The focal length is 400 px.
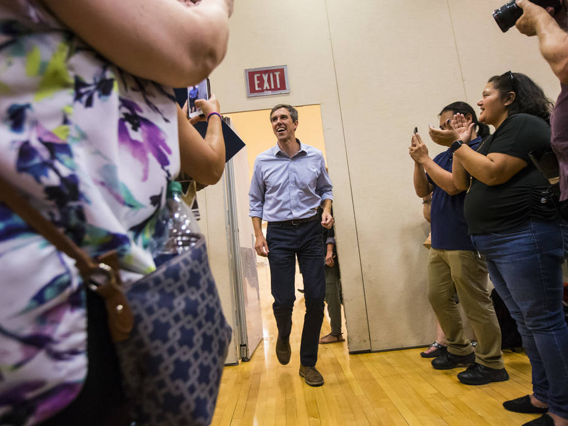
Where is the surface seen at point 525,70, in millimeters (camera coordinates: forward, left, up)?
(3394, -2021, 1192)

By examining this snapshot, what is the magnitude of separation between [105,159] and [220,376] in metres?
0.28

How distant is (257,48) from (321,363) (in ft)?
8.52

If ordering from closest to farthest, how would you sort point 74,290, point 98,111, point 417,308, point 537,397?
1. point 74,290
2. point 98,111
3. point 537,397
4. point 417,308

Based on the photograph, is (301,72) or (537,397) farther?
(301,72)

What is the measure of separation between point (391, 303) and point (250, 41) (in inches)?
97.9

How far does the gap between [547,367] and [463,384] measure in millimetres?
737

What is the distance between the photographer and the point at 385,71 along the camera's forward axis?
135 inches

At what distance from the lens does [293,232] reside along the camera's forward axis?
2705 mm

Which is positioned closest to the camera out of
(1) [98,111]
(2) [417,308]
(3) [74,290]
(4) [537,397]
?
(3) [74,290]

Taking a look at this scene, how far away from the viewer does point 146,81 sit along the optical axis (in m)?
0.52

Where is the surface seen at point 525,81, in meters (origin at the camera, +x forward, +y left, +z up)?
(1.75, -1.04, 0.57)

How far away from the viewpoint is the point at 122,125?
46 centimetres

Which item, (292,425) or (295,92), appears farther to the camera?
(295,92)

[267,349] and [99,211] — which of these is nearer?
[99,211]

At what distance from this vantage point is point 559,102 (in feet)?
3.87

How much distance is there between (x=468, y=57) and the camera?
3402 mm

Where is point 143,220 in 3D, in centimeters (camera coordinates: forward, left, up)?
(47, 16, -1)

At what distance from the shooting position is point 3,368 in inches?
12.6

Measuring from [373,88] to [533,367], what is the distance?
95.1 inches

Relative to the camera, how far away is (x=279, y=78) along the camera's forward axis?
11.2 feet

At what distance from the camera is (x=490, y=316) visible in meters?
2.21

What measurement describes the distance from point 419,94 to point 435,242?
145 cm
